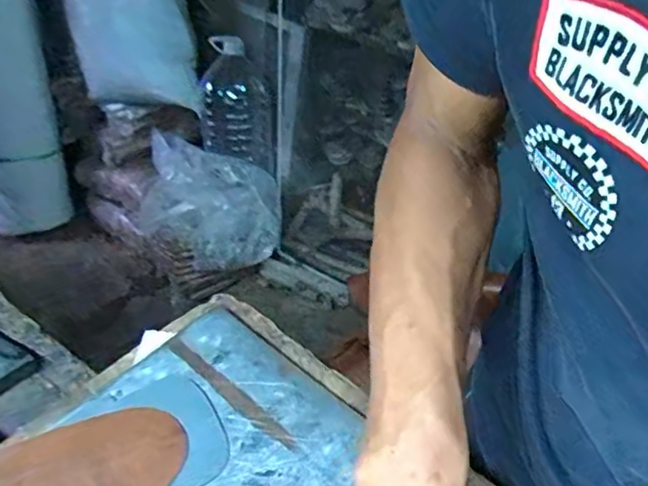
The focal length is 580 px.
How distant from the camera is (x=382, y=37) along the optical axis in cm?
169.0

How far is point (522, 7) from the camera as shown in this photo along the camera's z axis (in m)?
0.226

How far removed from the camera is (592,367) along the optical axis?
28.0 cm

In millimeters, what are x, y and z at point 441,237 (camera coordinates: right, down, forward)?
(70, -4, 339)

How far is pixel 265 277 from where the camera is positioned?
1.812 metres

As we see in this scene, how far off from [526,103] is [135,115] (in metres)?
1.731

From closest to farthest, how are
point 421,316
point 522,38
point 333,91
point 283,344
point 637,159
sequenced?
1. point 637,159
2. point 522,38
3. point 421,316
4. point 283,344
5. point 333,91

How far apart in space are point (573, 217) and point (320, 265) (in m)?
1.594

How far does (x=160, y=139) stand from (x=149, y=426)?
1593mm

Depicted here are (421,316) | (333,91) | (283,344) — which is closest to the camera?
(421,316)

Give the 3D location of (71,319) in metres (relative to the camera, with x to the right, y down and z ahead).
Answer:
(-0.686, 0.220, 1.805)

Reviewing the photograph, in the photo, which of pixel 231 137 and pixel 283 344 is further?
pixel 231 137

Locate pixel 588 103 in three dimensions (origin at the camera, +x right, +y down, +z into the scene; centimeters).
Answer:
(10.0, -5.3, 21.0)

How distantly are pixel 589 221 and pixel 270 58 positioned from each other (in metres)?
1.570

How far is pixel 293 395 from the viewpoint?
0.448 metres

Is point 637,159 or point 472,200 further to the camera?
point 472,200

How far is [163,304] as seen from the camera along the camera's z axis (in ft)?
6.200

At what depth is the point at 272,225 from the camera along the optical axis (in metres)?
1.766

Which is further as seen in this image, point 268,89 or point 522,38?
point 268,89

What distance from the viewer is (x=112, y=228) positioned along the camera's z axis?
1.974 metres

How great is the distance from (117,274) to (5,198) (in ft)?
1.479

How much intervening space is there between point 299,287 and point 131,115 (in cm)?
67.7

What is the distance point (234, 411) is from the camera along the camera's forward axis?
0.446 meters
